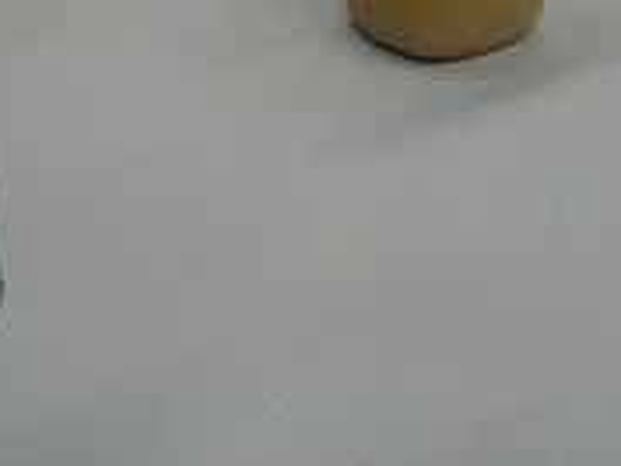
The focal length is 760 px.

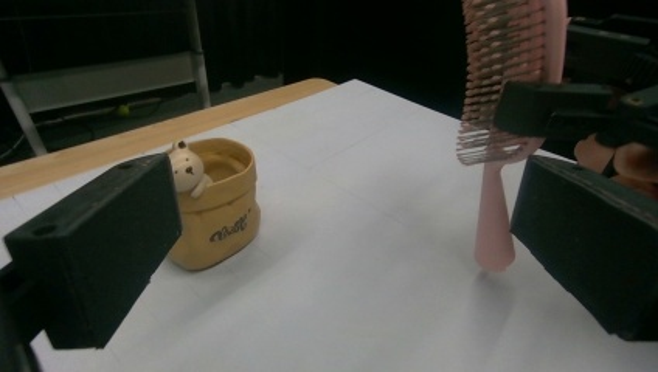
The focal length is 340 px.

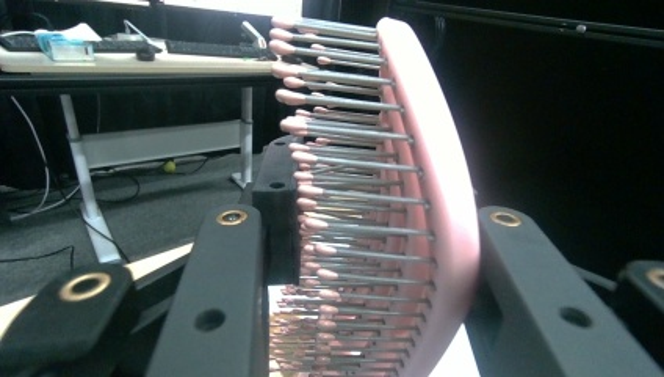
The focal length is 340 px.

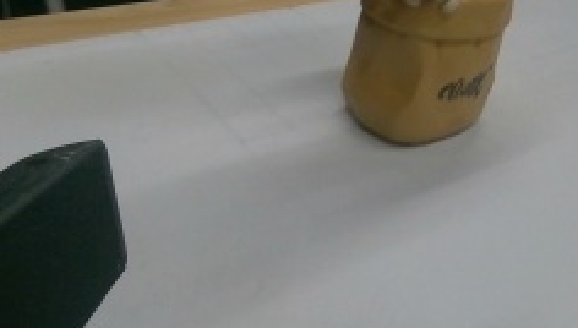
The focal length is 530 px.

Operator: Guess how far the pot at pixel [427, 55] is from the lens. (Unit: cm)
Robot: 25.1 centimeters
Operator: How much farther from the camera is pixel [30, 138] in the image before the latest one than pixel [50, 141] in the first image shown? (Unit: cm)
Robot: 110.6 centimeters
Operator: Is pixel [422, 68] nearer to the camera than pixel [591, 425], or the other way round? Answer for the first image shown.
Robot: Pixel [591, 425]
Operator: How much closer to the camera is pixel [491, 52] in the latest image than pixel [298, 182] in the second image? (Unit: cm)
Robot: 10.5 centimeters
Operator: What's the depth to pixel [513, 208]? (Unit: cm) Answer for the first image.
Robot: 22.4 centimeters
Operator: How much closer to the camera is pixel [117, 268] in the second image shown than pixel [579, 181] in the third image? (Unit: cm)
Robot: 96.0 centimeters
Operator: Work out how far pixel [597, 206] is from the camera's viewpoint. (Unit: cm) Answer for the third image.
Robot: 99.9 centimeters
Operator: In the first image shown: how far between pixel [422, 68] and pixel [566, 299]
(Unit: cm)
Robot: 12.8 centimeters
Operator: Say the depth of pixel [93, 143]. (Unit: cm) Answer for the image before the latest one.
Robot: 141.0 centimeters
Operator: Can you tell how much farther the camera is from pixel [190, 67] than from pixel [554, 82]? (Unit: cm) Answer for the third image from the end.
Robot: 155.3 centimeters
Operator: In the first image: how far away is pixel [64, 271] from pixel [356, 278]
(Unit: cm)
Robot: 7.5 centimeters
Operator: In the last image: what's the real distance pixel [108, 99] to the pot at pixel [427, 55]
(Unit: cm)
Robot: 17.5 centimeters
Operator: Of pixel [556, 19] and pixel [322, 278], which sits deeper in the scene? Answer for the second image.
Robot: Pixel [322, 278]
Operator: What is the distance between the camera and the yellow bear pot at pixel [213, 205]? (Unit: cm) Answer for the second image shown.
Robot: 23.9 centimeters
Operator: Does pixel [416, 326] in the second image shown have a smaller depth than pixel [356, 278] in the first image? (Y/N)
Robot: N
